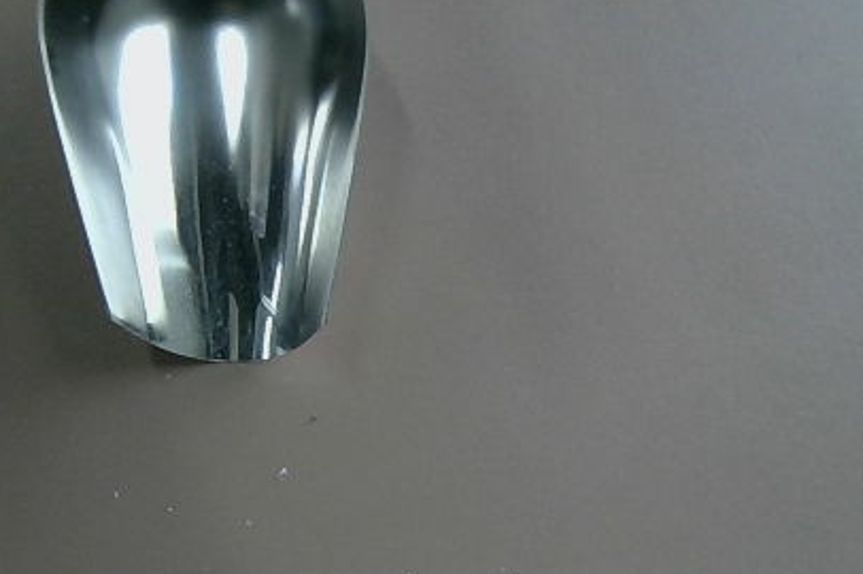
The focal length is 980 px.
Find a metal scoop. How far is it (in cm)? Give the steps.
Location: (202, 26)
Endpoints: (60, 132), (356, 132)
Apparent span = 356 - 60 = 296 px
Real span: about 8.8 cm
Depth = focal length * real span / apparent span = 980 * 8.8 / 296 = 29.1 cm
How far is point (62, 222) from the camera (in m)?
0.328
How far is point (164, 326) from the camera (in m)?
0.313
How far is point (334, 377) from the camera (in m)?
0.332
